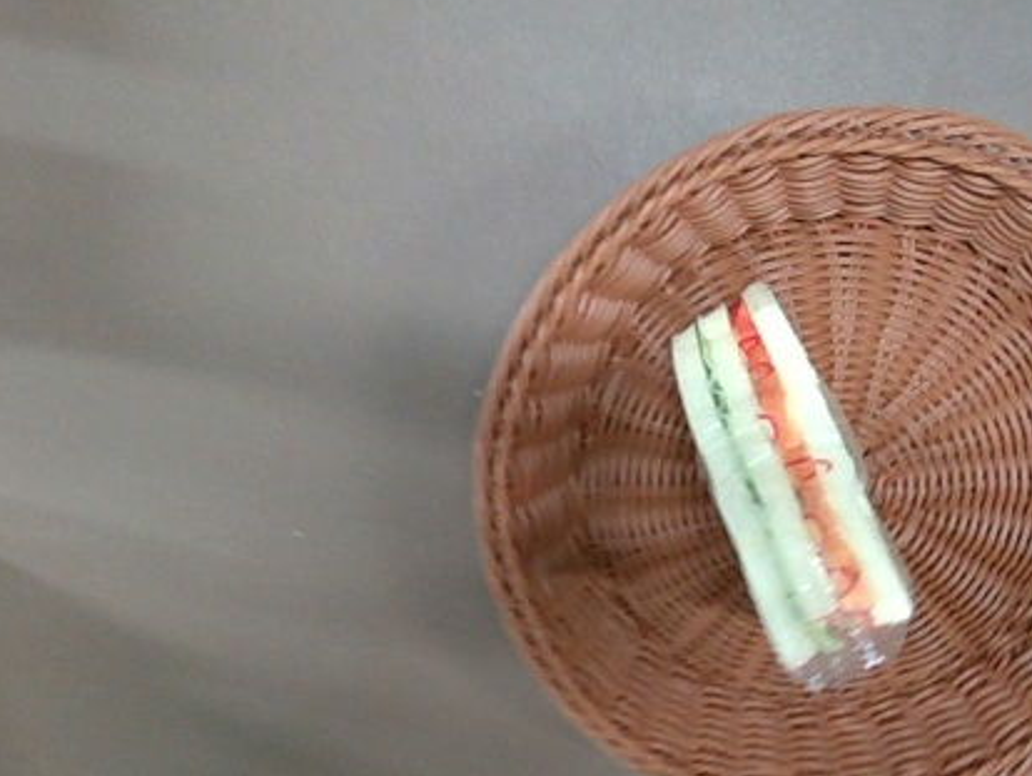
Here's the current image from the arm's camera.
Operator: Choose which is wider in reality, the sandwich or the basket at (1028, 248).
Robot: the basket
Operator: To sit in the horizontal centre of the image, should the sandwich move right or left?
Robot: left
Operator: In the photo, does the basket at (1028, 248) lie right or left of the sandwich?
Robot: right
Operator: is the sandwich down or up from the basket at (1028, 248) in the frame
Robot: down
